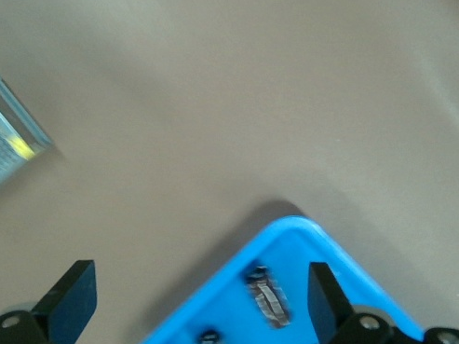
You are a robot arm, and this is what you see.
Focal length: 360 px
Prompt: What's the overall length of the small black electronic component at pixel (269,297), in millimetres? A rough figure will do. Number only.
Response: 63

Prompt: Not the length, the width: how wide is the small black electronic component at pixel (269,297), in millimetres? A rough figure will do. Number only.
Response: 29

